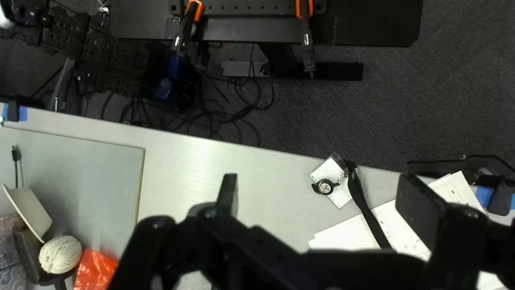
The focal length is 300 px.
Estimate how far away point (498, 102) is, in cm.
113.9
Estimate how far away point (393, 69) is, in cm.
122.6
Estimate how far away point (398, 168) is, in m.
1.234
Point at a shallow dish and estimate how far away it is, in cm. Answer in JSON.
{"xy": [29, 209], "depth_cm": 63.6}
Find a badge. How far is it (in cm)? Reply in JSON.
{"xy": [330, 172], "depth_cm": 56.4}
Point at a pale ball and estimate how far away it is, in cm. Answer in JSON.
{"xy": [60, 254], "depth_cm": 63.9}
